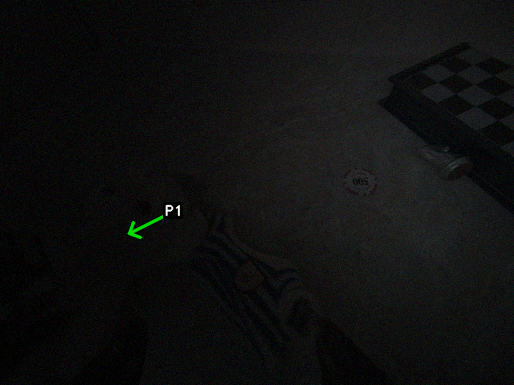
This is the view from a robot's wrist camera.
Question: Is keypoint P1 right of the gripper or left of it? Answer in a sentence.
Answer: From the hand's current position, keypoint P1 is to the left.

